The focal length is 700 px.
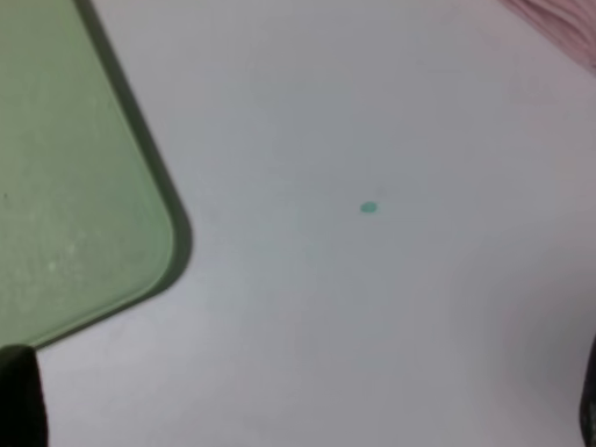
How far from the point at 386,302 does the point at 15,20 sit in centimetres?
27.1

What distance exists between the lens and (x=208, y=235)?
15.53 inches

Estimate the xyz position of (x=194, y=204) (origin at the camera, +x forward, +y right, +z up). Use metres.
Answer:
(0.396, -0.058, 0.010)

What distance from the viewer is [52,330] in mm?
401

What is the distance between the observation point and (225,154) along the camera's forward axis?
396 millimetres

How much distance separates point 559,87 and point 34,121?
0.960 ft

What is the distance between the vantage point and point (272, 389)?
0.39m

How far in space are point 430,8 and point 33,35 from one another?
23.0cm

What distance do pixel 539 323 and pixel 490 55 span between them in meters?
0.14

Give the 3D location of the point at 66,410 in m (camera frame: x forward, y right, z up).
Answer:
(0.399, -0.130, -0.105)

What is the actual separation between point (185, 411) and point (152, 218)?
10.8 cm

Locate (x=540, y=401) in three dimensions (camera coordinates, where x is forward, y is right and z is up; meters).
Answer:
(0.368, 0.123, -0.090)

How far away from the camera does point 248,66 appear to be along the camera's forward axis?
0.40m

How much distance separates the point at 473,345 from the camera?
0.37 m

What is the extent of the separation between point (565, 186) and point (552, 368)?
93 mm

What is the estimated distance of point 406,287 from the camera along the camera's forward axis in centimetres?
37.9

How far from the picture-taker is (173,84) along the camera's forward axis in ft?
1.32

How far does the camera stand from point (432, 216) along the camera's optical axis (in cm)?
37.9
